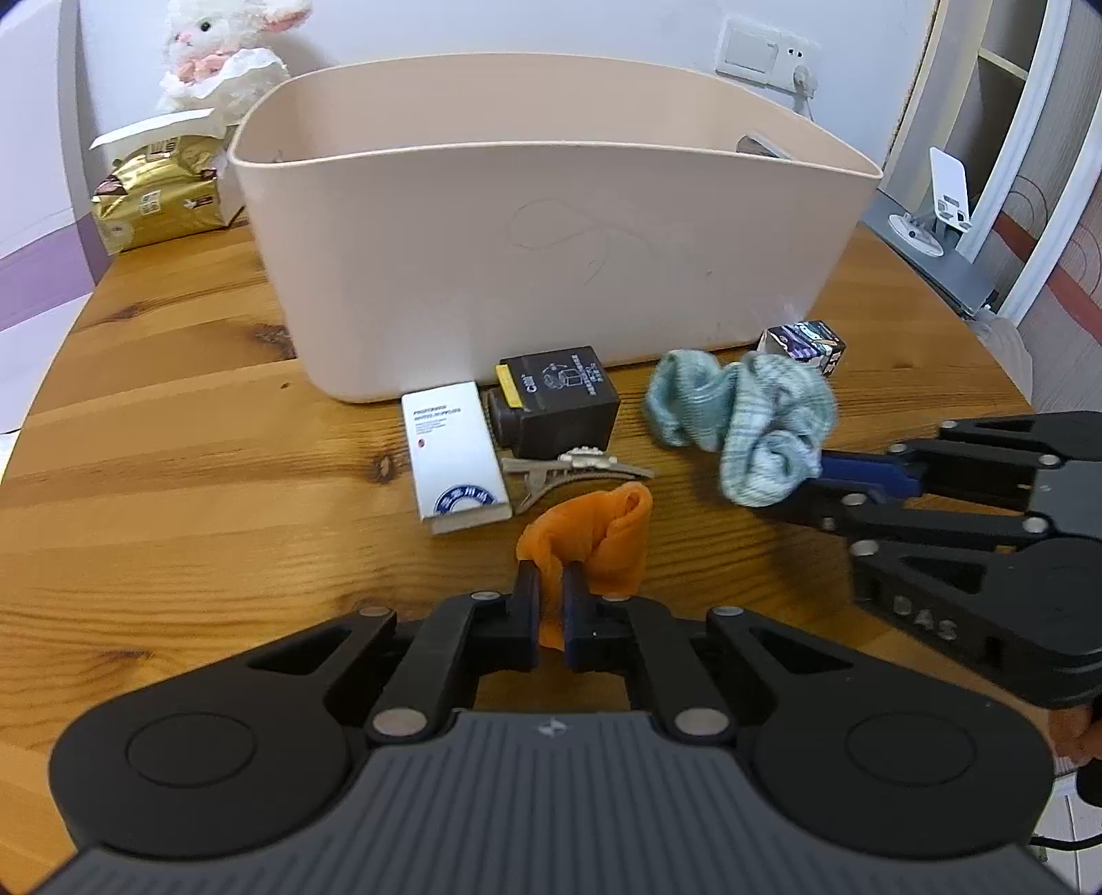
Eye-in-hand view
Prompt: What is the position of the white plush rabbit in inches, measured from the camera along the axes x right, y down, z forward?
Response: (-11.2, -13.0, 11.0)

